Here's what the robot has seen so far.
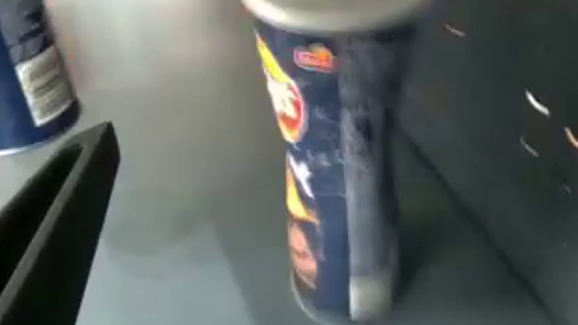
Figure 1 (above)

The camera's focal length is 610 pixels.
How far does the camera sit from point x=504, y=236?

36.1 centimeters, roughly.

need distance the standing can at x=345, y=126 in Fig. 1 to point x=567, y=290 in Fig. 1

About 16.8 centimeters.

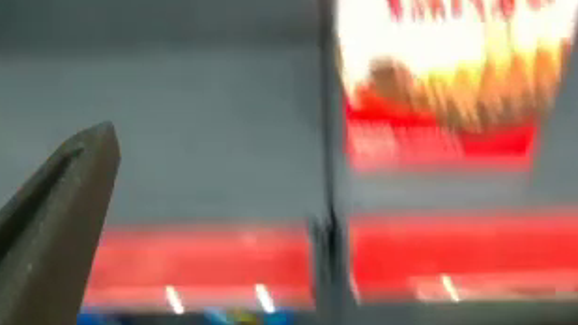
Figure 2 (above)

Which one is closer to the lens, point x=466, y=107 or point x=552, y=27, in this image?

Point x=552, y=27 sits closer.

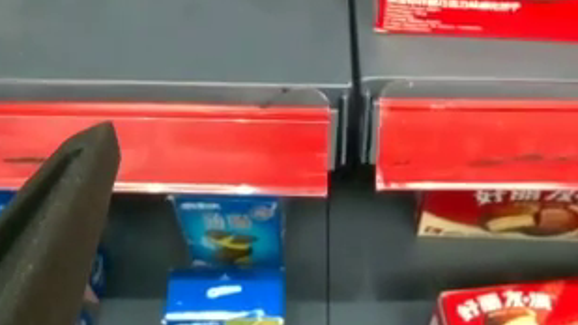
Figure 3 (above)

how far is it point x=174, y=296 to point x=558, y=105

Around 35.9 centimeters, point to point.

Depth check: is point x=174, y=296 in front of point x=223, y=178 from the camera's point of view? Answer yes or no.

no

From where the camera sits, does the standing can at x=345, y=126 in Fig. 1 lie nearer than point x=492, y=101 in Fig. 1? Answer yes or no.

yes

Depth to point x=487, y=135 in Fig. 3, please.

Roughly 26.2 centimeters from the viewpoint.

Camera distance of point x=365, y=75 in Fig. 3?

The depth is 26.6 centimeters.

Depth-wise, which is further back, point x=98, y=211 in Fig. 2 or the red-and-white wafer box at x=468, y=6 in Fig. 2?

The red-and-white wafer box at x=468, y=6 in Fig. 2, I'd say.

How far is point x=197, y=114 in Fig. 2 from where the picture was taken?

I'd say 37.6 centimeters.

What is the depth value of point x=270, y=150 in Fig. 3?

26.8 centimeters from the camera.

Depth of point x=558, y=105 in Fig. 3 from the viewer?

It's about 25.7 centimeters away.

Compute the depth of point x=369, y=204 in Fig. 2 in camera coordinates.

Roughly 32.5 centimeters from the viewpoint.

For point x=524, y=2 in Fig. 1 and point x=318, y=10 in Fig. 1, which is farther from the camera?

Point x=524, y=2 in Fig. 1 is farther.

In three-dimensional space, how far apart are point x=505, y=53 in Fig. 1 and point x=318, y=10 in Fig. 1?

About 12.3 centimeters apart.

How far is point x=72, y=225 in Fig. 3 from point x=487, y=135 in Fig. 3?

roughly 20.3 centimeters

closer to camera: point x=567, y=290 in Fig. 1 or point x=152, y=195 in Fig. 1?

Point x=567, y=290 in Fig. 1, by the look of it.

